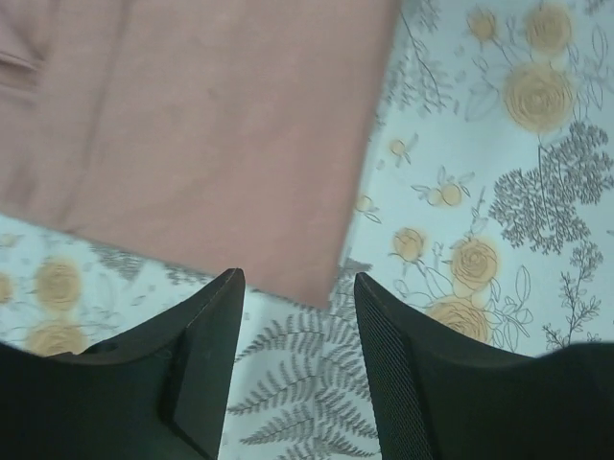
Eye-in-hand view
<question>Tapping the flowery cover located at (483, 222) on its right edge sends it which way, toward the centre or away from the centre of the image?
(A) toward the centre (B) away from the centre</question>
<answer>A</answer>
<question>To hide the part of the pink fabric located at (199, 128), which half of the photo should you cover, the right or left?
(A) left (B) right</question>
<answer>A</answer>
